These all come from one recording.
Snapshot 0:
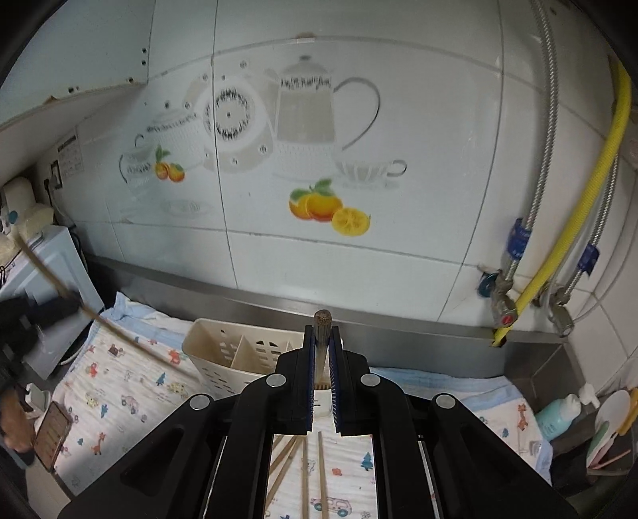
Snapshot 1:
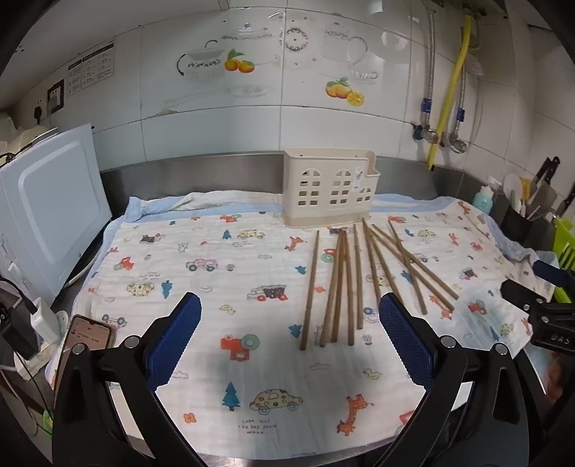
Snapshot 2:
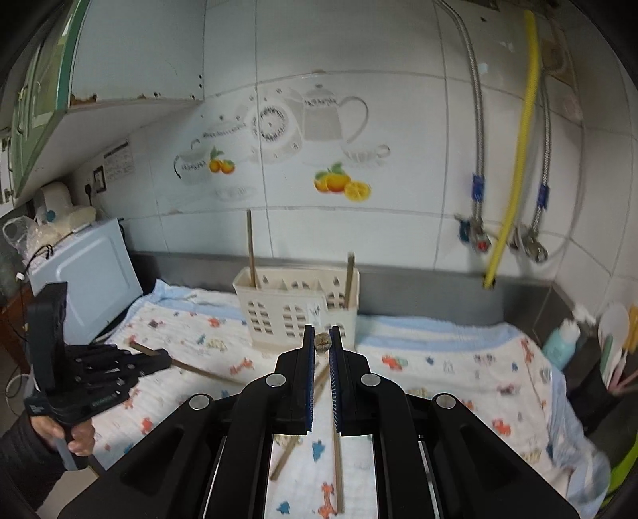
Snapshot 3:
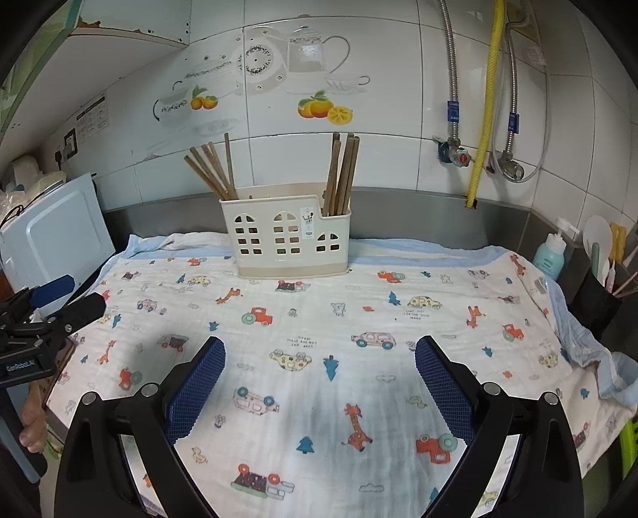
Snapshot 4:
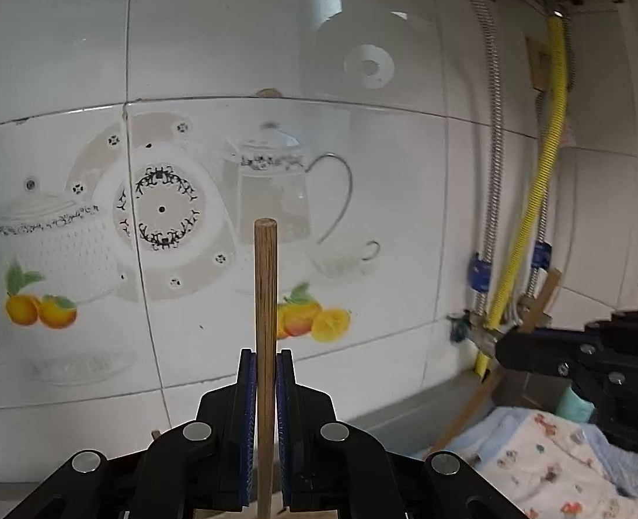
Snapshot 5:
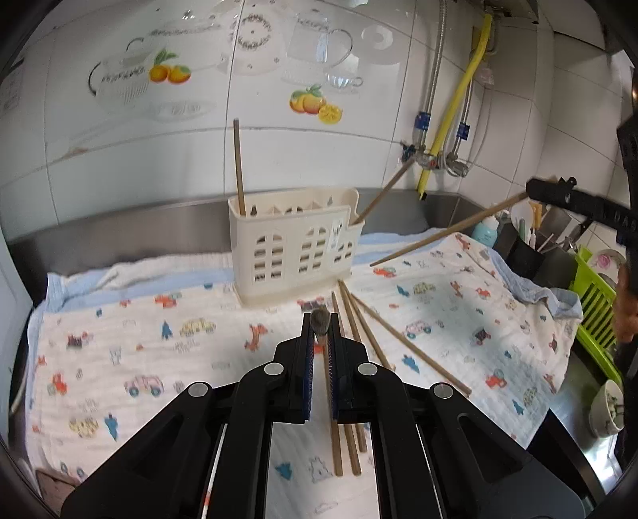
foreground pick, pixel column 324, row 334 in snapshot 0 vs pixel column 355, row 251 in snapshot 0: pixel column 324, row 334 in snapshot 0
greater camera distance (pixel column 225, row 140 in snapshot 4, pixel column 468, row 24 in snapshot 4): pixel column 468, row 24 in snapshot 4
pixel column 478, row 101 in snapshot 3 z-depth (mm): 313
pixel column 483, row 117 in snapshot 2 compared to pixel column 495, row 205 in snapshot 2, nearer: pixel column 483, row 117 in snapshot 2
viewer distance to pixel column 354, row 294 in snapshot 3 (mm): 372
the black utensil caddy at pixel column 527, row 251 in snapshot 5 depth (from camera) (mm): 461
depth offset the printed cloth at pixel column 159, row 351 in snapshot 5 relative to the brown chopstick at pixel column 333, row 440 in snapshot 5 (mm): 41
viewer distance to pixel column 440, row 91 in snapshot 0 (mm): 176
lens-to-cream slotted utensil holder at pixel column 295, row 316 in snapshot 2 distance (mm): 374
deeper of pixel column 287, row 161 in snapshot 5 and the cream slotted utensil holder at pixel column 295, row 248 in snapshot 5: pixel column 287, row 161 in snapshot 5
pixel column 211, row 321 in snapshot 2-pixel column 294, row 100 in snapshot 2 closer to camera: pixel column 294, row 100 in snapshot 2
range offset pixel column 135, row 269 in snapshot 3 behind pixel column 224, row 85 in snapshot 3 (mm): 97
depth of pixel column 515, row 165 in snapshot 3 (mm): 311
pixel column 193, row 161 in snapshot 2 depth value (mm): 445
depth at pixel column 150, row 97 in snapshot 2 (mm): 247
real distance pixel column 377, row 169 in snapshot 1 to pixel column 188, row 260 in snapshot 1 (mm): 487
